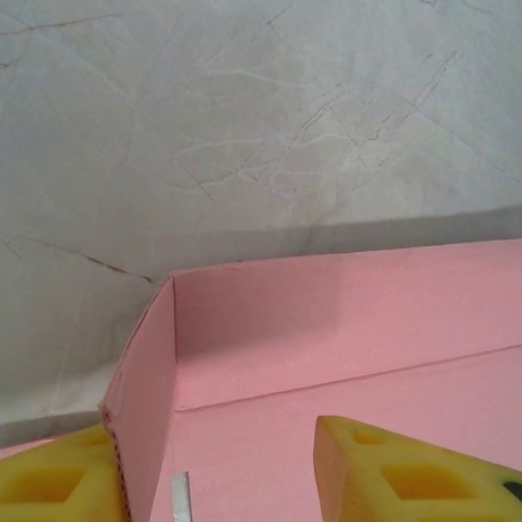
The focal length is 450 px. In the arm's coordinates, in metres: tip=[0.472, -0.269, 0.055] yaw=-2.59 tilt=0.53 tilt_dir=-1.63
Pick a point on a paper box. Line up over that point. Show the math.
Paper box: at (458, 347)
Spot straight below the gripper: (198, 403)
Gap right in the image ≈ 0.084 m
Gap up in the image ≈ 0.011 m
Image right, in the arm's axes = (cos(yaw), sin(yaw)) = (cos(-2.59), sin(-2.59)) = (-0.852, -0.524)
Image up, in the arm's axes = (-sin(yaw), cos(yaw)) = (0.524, -0.852)
Move = gap right × image right + gap up × image up = 0.084 × (-0.852, -0.524) + 0.011 × (0.524, -0.852) = (-0.066, -0.053) m
New position = tip + move = (0.472, -0.269) + (-0.066, -0.053) = (0.406, -0.322) m
Length of the move = √((-0.066)² + (-0.053)²) = 0.085 m
Lined up already (within 0.02 m)? 0.085 ≥ 0.02, so no
